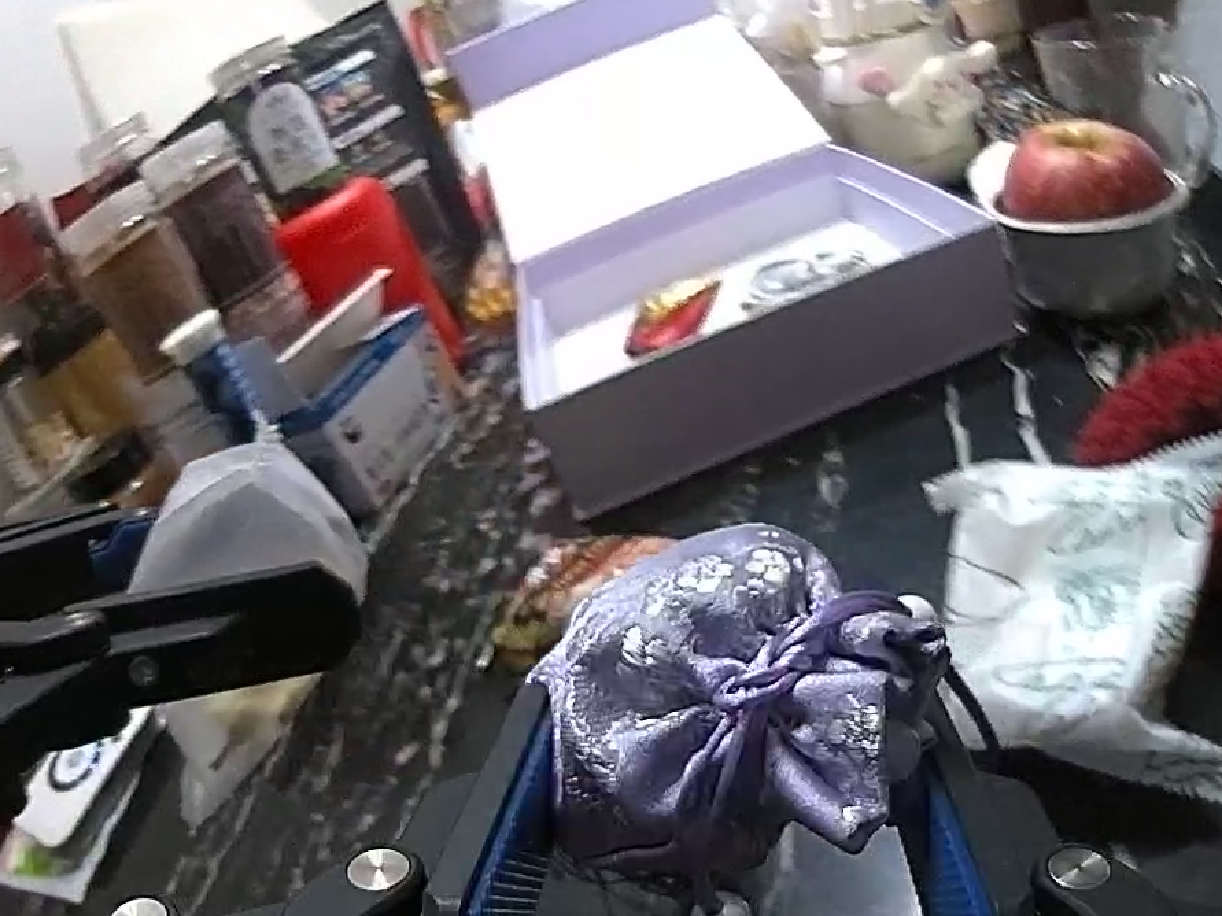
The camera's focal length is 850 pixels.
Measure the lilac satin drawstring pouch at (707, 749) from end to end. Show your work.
True size ≈ 4.9 cm
Edge pixels: (644, 876), (810, 545)
Size in pixels = sqrt((810 - 644)^2 + (876 - 545)^2) = 370 px
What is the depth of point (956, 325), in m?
0.361
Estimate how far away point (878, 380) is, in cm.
36.5
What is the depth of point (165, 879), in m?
0.258
